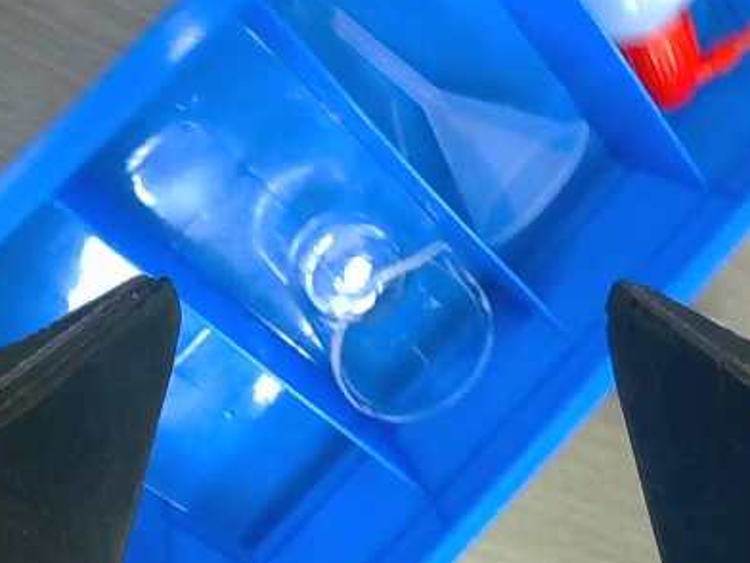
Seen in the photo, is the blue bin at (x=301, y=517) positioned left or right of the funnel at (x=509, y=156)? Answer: Left
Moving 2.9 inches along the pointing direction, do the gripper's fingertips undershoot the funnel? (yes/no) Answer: Yes
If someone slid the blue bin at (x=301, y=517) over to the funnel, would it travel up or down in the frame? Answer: Up
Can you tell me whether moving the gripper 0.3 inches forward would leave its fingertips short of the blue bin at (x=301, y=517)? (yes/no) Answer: Yes
